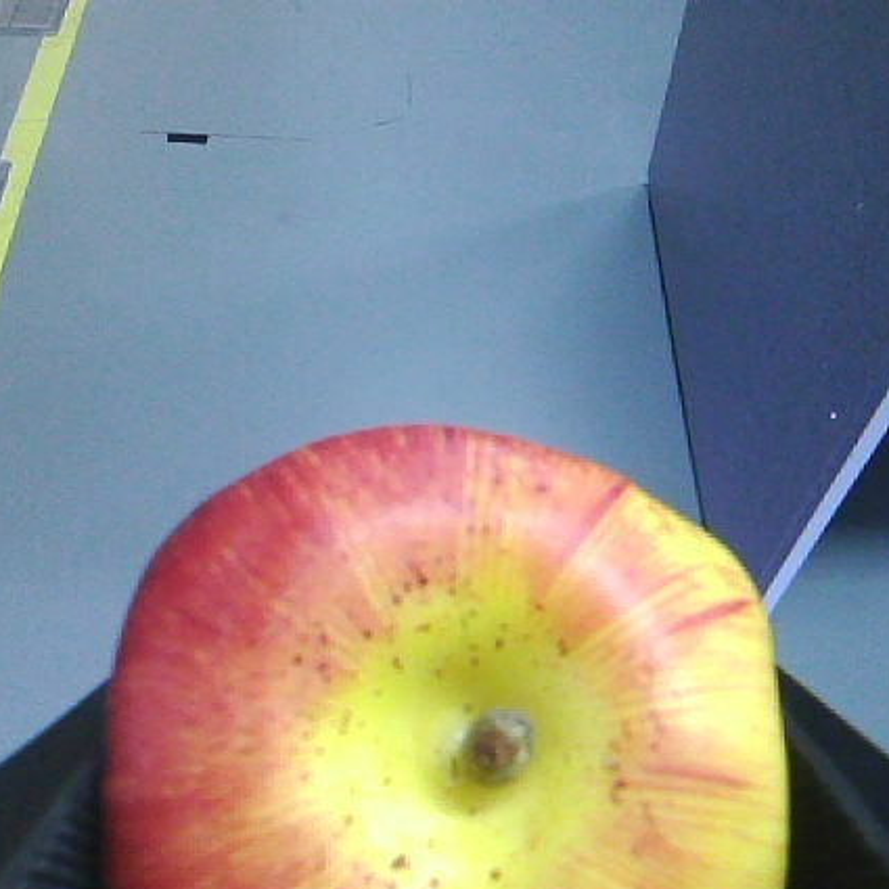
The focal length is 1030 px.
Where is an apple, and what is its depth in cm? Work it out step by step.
Position in the image: (446, 726)
Edges: (109, 714), (779, 714)
Size in the image = 779 − 109 = 670 px
True size ≈ 6.4 cm
Depth = focal length × true size ÷ size in the image = 1030 × 6.4 ÷ 670 = 9.8 cm
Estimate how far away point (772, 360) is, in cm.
103.1
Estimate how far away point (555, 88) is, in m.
1.726
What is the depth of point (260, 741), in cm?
9.3
